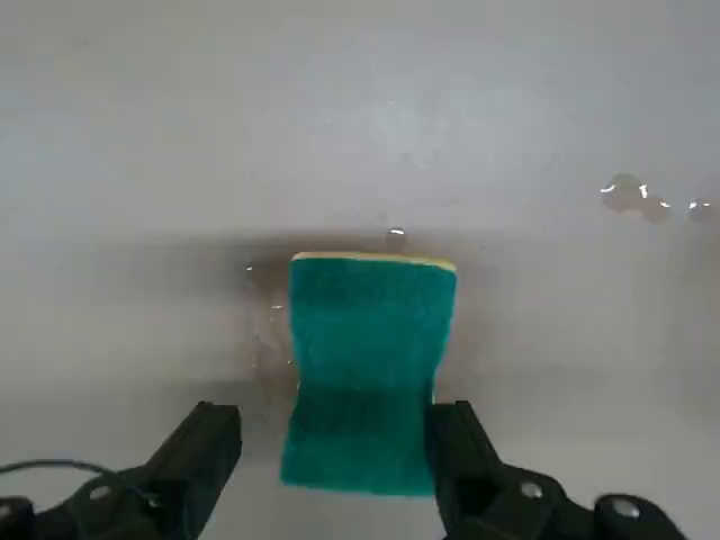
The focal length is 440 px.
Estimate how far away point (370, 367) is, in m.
0.175
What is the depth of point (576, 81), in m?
0.190
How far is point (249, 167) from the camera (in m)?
0.199
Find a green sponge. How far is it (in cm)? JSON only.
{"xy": [371, 315], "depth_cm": 17.2}
